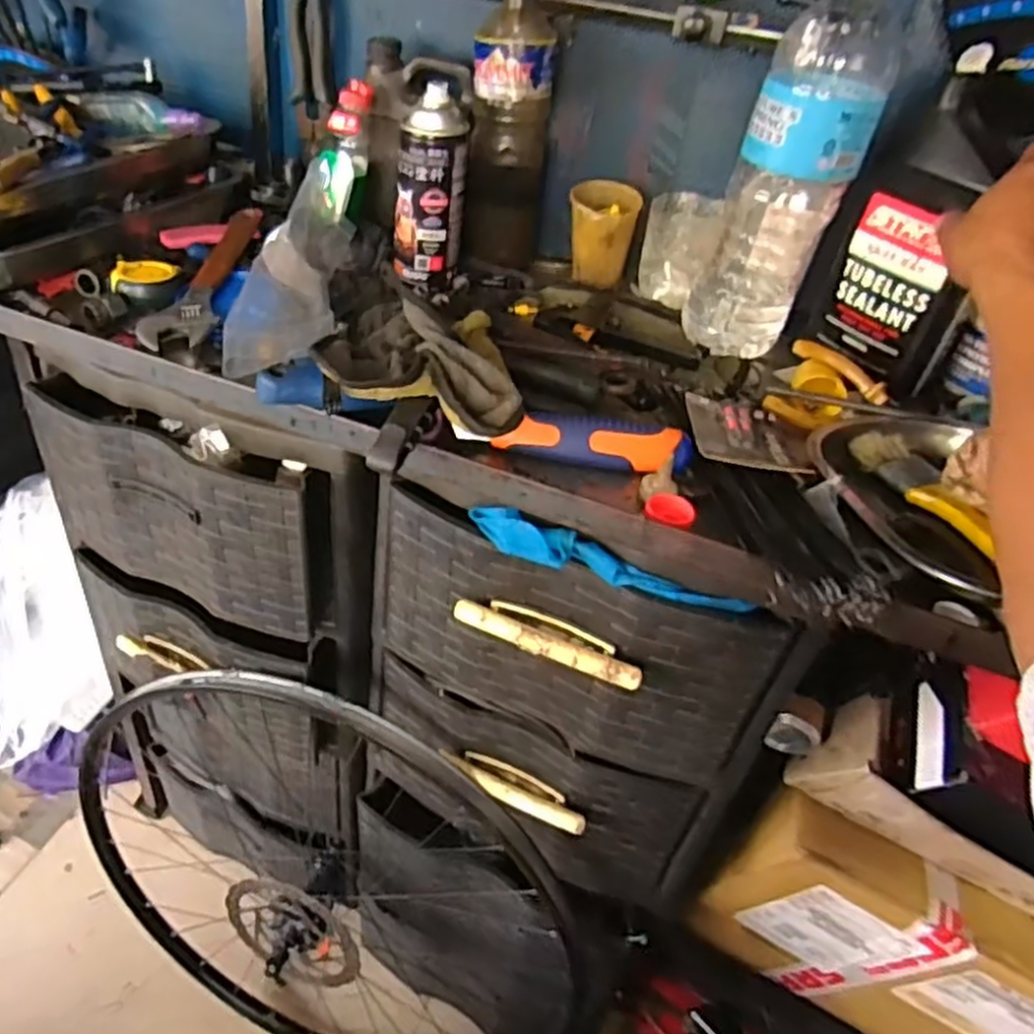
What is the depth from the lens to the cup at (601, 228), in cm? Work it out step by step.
Edge pixels: (606, 179), (606, 290)
Actual size parallel to the image plane ≈ 11.3 cm
Apparent size = 290 − 179 = 111 px
Focal length ≈ 760 px
Distance = focal length × actual size ÷ apparent size = 760 × 11.3 ÷ 111 = 77.4 cm
